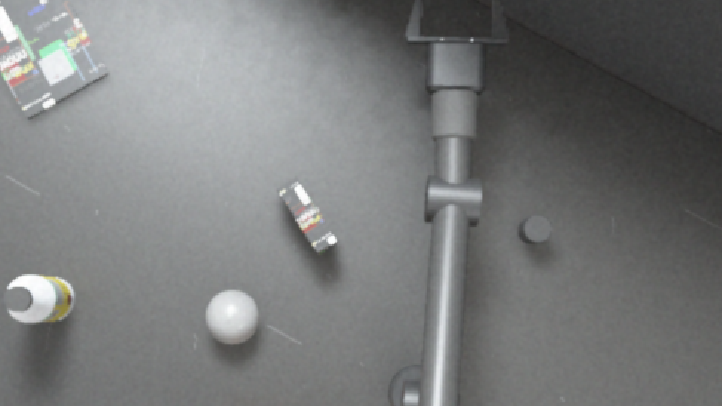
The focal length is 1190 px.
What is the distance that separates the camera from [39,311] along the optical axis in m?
1.37

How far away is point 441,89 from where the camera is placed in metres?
1.38

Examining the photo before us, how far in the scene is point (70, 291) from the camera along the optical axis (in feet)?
4.90

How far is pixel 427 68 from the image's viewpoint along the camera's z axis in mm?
1386

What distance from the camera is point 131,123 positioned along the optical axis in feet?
5.01

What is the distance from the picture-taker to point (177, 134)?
1.53 meters

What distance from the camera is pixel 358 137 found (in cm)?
153.2

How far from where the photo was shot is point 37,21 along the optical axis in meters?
1.52

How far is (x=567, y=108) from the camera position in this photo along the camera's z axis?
60.67 inches

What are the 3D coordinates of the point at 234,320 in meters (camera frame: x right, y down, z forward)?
(-0.153, 0.143, 1.444)
